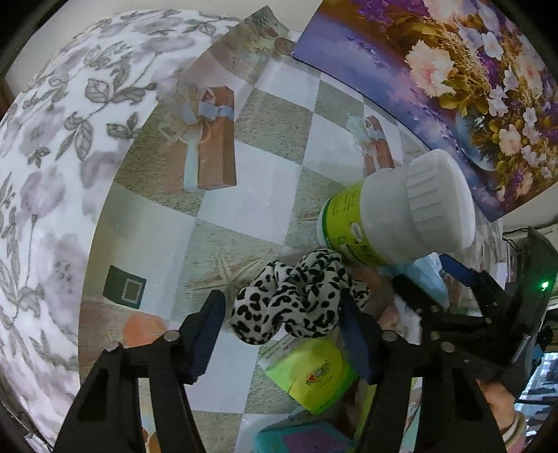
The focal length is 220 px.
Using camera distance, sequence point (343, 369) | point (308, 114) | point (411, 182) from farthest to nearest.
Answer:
1. point (308, 114)
2. point (343, 369)
3. point (411, 182)

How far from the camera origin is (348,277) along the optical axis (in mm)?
123

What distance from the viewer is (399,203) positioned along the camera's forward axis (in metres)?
0.09

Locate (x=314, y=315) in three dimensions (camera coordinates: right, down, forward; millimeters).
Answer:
(19, 39, 105)

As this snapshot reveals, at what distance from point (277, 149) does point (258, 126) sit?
0.03 metres

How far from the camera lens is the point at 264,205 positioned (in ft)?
0.49

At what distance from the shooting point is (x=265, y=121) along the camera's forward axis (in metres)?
0.16

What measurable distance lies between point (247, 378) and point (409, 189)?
0.15 m

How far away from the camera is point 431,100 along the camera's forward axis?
0.19 meters

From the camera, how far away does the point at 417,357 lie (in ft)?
0.20

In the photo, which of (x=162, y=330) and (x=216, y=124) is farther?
(x=216, y=124)

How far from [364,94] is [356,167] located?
12.9 centimetres

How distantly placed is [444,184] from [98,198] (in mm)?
203

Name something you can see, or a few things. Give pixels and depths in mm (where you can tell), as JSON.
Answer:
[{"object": "green tissue pack", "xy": [310, 373], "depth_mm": 120}, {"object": "flower painting", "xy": [453, 77]}, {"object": "green label", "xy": [347, 223], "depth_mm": 121}, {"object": "teal sponge", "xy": [300, 439]}, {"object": "black-and-white leopard scrunchie", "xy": [296, 300], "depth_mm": 104}]

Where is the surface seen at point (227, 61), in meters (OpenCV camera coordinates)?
(-0.046, -0.164, 0.142)

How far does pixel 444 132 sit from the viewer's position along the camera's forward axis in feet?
0.72

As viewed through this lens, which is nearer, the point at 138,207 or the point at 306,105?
the point at 138,207

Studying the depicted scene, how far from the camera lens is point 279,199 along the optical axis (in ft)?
0.51
